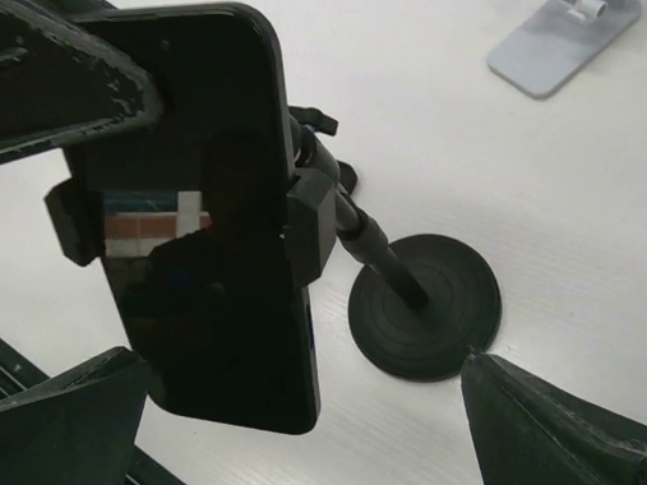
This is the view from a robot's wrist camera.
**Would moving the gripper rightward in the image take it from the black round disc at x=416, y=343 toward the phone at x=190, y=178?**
No

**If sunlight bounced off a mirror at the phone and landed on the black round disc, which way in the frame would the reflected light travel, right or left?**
Right

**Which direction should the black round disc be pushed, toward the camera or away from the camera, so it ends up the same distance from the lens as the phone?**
Toward the camera

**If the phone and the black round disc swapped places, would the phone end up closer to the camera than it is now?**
No

